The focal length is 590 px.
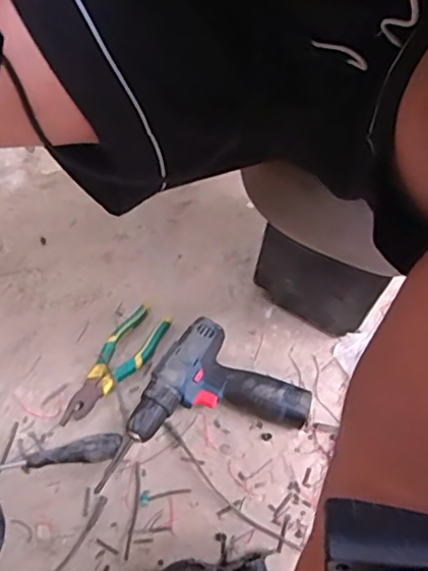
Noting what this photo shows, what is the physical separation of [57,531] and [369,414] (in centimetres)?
54.1

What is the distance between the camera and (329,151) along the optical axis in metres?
0.427

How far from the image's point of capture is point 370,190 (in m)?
0.436

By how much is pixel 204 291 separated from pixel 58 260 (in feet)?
0.739

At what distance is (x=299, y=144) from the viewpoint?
44.5cm

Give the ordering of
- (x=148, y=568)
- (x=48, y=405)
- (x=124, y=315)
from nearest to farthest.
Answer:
(x=148, y=568), (x=48, y=405), (x=124, y=315)

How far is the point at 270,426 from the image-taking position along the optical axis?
0.776 m

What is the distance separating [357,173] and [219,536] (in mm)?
477

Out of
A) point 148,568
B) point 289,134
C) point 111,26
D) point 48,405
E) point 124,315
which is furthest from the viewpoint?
point 124,315

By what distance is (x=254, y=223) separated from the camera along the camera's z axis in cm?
92.7

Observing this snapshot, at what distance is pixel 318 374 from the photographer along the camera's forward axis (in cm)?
83.1

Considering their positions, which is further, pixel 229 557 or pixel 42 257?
pixel 42 257

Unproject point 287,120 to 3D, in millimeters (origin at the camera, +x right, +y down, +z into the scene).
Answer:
(54, -122, 429)

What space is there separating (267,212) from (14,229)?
0.463 metres

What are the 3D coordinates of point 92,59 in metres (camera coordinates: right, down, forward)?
(-0.085, -0.157, 0.395)

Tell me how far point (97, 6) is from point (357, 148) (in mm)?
202

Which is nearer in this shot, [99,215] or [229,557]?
[229,557]

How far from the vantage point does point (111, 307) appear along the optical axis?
2.751 ft

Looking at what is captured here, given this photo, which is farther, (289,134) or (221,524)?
(221,524)

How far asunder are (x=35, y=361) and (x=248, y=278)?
331mm

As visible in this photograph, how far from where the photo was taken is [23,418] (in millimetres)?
743

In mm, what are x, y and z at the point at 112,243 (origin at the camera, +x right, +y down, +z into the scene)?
(-156, -65, 888)

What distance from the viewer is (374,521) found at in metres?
0.230
